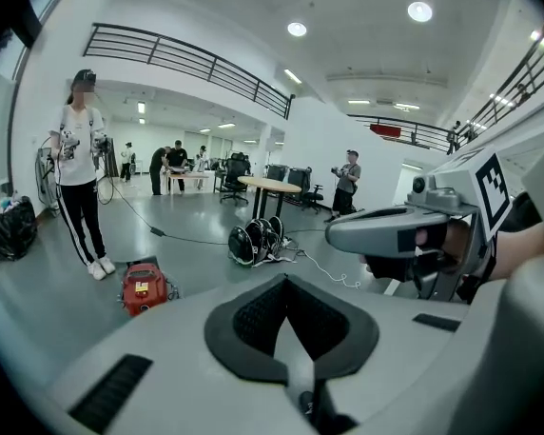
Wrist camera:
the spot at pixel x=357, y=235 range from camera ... 4 in
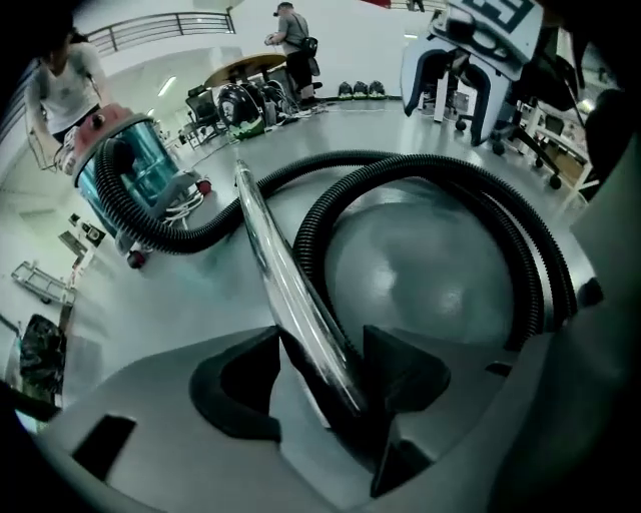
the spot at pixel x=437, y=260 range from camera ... 7 in
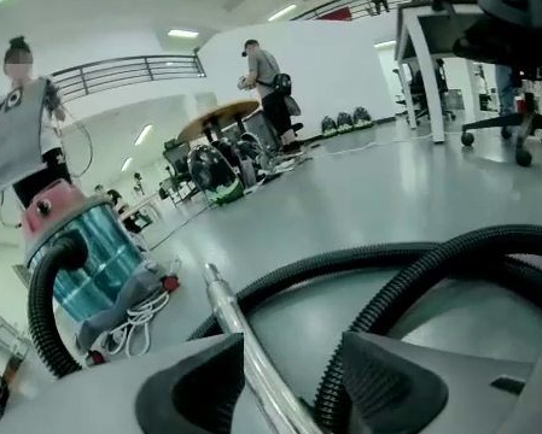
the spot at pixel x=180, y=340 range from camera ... 12 in
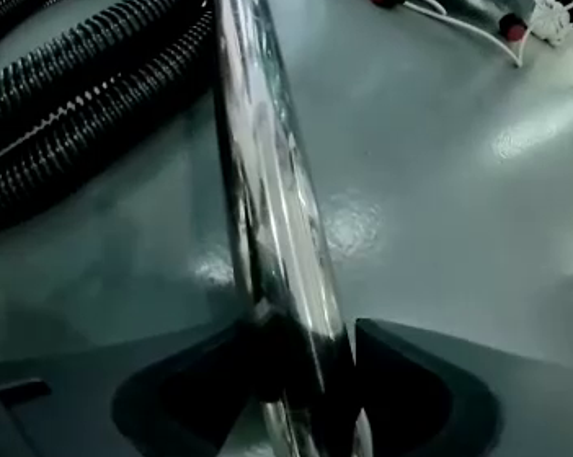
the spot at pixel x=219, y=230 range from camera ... 6 in
